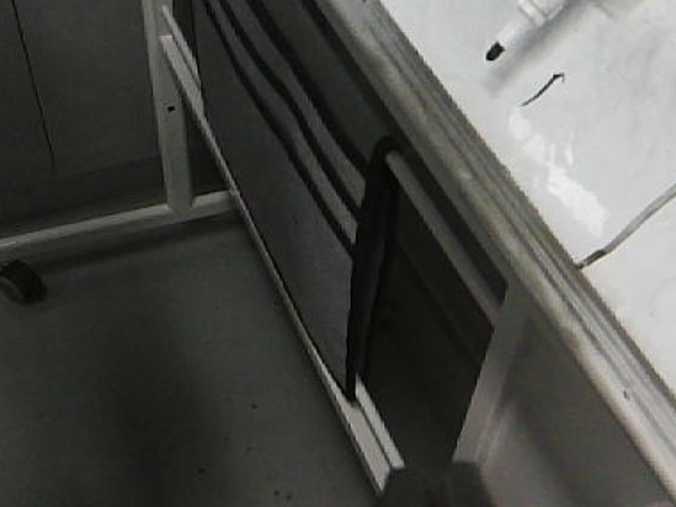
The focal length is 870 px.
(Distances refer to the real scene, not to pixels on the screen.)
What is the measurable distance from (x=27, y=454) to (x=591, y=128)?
3.605ft

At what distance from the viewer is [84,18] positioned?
46.57 inches

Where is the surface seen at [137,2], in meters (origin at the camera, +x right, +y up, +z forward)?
(-0.254, 0.321, 1.179)

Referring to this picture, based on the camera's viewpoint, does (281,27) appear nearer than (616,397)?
No

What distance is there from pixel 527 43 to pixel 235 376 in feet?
3.377

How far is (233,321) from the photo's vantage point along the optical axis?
1.381m

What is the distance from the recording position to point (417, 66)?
384mm

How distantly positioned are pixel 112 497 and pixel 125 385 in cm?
17.5

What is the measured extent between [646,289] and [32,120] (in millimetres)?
1139

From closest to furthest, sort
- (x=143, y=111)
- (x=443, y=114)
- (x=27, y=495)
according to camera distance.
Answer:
(x=443, y=114)
(x=27, y=495)
(x=143, y=111)

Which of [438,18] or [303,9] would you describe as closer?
[438,18]

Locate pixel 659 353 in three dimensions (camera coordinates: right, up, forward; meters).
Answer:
(0.107, -0.033, 0.279)

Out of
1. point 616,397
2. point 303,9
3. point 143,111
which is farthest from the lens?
point 143,111

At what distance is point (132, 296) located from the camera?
1.410m

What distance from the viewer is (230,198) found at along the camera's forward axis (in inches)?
56.49

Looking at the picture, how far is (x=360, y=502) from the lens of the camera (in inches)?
46.66

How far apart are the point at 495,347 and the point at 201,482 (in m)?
0.911

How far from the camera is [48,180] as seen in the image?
1373mm

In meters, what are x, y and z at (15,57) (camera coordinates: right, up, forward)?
(-0.412, 0.251, 1.199)

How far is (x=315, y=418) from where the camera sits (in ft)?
4.162

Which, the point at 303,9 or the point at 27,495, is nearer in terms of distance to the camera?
the point at 303,9

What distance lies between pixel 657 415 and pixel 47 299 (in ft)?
4.122

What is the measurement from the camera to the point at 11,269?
138.6 centimetres
